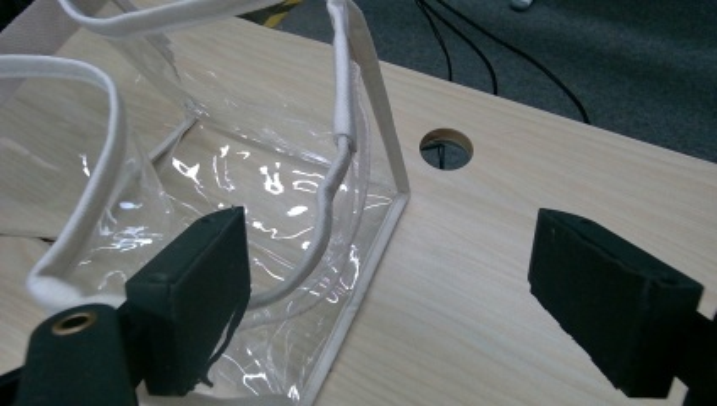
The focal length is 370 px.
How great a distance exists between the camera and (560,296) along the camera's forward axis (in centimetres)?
8.5

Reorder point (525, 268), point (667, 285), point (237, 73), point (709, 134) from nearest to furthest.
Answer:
point (667, 285) → point (525, 268) → point (237, 73) → point (709, 134)

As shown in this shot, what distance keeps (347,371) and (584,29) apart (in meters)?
1.59

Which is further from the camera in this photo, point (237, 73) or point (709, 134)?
point (709, 134)

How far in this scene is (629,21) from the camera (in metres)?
1.37

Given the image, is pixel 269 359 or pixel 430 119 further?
pixel 430 119

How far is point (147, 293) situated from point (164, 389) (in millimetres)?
19

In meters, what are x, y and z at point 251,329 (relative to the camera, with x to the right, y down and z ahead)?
(-0.082, 0.097, 0.281)

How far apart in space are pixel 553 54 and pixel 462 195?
50.02 inches

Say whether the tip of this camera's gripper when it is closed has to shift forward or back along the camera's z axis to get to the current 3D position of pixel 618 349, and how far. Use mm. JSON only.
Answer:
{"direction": "back", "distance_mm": 43}

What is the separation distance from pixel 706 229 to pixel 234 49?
50.3 cm

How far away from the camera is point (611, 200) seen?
0.31 m

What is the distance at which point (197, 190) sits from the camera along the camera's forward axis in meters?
0.35

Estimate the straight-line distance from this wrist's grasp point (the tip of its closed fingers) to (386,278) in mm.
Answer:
189

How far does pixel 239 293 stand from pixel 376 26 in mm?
1550

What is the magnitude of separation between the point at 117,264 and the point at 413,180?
27.0 cm

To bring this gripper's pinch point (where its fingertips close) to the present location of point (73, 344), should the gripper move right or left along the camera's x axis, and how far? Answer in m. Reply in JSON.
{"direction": "left", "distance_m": 0.050}

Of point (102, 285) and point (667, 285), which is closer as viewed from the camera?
point (667, 285)

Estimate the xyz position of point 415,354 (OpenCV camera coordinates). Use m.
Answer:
(0.041, 0.109, 0.263)

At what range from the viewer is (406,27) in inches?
56.68

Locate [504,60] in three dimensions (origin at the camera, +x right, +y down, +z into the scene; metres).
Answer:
(0.528, -0.513, 1.316)

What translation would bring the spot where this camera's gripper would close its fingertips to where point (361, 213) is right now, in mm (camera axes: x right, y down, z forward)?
(-6, 3, 210)

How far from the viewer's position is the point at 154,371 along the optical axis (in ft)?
0.21

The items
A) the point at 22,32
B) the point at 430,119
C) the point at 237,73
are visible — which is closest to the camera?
the point at 22,32

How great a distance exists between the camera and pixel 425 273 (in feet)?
0.96

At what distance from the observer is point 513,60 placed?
4.307 feet

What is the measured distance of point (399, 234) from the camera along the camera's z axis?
12.26 inches
